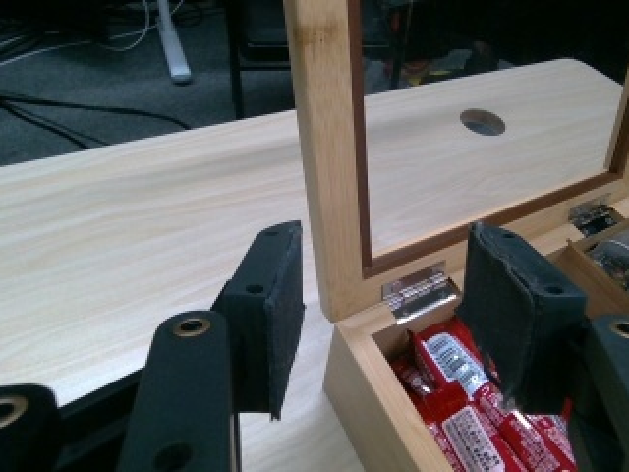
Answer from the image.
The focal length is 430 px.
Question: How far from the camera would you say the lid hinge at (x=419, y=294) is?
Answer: approx. 20.7 centimeters

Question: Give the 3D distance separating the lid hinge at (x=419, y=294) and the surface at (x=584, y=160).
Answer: approx. 13.7 centimeters

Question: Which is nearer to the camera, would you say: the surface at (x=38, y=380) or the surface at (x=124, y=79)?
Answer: the surface at (x=38, y=380)

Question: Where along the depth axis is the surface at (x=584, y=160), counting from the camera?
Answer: approx. 24.1 centimeters

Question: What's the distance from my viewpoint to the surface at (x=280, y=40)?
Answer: approx. 100.6 centimeters

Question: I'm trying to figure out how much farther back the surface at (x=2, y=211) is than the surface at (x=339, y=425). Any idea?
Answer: approx. 8.9 centimeters

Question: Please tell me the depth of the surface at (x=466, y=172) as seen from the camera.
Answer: approx. 20.4 centimeters

